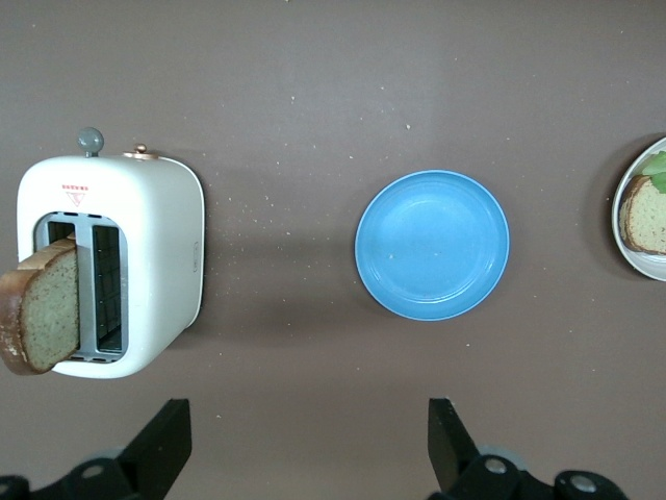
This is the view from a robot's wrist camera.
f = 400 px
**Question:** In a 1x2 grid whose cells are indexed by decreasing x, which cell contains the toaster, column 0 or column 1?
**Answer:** Column 1

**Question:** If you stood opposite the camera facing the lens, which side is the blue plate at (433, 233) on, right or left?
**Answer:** Left

